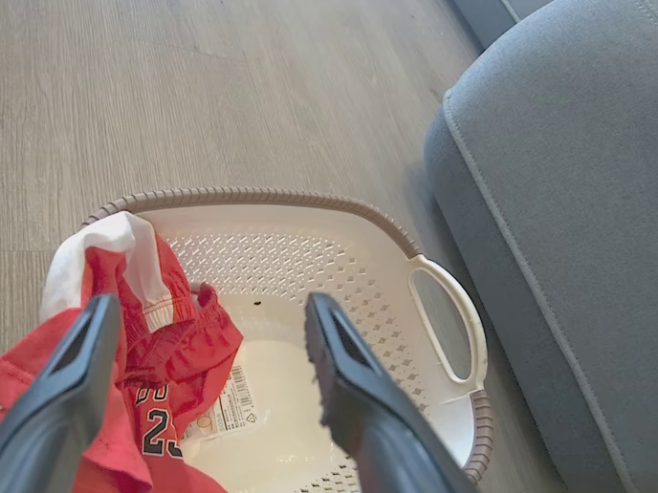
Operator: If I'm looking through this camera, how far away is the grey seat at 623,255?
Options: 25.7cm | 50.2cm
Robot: 50.2cm
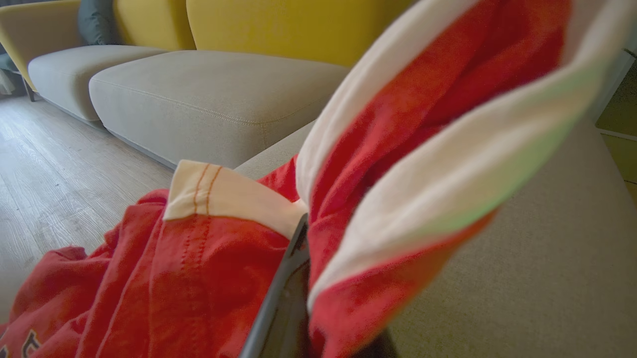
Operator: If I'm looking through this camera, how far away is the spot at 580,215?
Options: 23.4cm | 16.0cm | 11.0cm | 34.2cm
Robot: 23.4cm
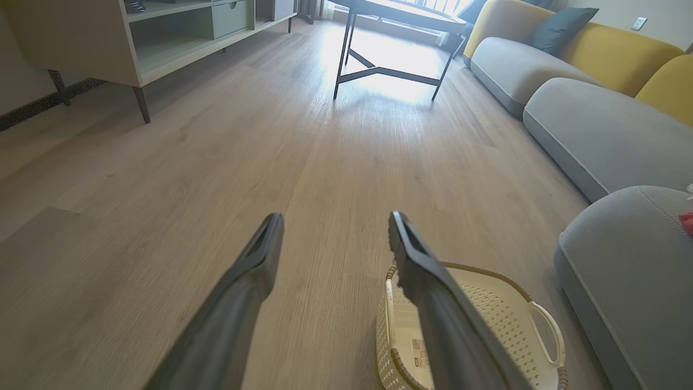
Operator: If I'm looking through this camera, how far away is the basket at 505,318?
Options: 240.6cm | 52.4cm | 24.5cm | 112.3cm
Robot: 52.4cm
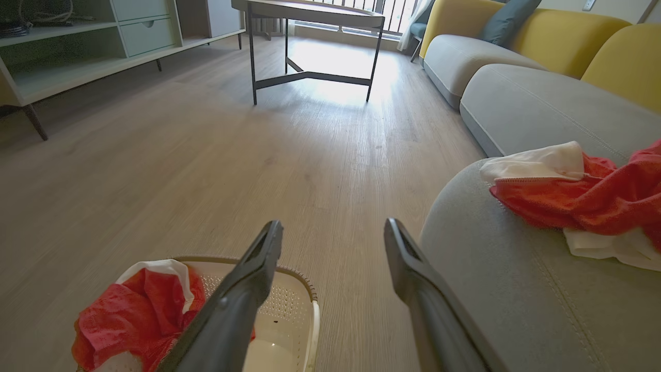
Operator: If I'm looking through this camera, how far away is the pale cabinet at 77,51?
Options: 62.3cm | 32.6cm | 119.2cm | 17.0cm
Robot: 119.2cm
